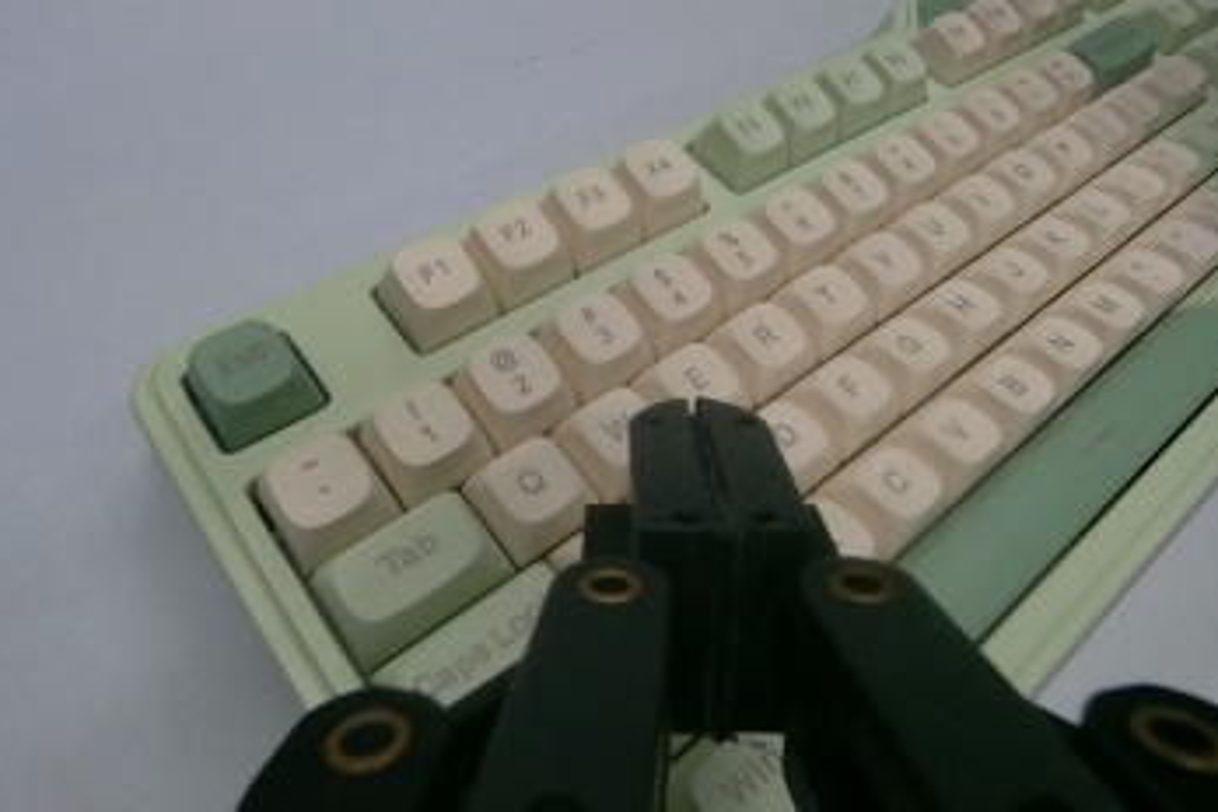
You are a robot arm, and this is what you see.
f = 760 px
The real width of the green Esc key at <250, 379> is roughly 2.0 centimeters.
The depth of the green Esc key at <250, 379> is 12.8 centimeters.
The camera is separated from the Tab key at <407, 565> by 11.8 centimeters.
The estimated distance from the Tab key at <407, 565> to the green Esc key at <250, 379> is 4.3 centimeters.
